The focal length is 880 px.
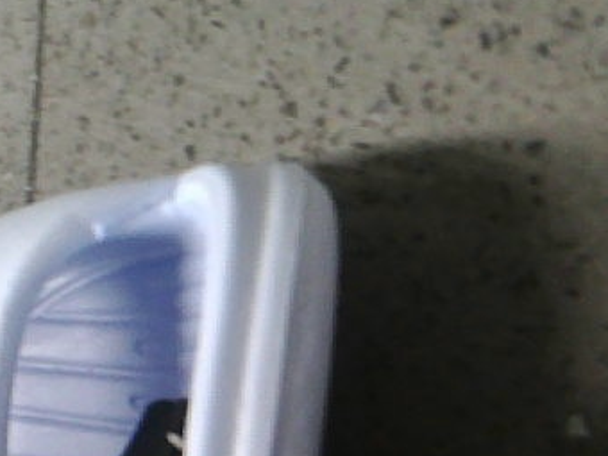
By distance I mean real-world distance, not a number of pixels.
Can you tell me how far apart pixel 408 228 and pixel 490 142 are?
0.69 inches

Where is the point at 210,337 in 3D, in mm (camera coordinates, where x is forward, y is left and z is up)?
(89, 10, -11)

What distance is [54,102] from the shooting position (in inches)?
7.86

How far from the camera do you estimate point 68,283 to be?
0.464 feet

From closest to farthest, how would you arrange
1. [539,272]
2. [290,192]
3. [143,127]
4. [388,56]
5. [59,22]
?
1. [290,192]
2. [539,272]
3. [388,56]
4. [143,127]
5. [59,22]

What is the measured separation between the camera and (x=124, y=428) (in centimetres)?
14.5

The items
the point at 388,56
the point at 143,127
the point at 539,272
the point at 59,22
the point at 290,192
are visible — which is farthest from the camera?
the point at 59,22

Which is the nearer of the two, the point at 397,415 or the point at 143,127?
the point at 397,415

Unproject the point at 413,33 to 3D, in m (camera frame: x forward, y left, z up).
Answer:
(0.141, -0.017, 0.031)

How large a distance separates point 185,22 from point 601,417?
4.23 inches

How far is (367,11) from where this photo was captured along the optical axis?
0.483ft

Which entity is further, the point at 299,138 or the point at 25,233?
the point at 299,138

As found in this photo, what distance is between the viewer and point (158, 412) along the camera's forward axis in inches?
4.19

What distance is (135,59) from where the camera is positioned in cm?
18.3

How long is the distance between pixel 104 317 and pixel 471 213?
6.1 cm

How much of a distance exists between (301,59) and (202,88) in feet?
0.079

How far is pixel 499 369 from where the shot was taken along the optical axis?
4.87 inches

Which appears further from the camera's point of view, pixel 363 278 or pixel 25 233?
pixel 363 278

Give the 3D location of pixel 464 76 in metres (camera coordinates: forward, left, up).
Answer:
(0.134, -0.024, 0.023)

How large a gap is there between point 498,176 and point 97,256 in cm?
5.9

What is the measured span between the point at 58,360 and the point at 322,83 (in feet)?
0.216

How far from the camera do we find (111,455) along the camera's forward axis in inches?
5.76

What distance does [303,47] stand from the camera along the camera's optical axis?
0.508ft
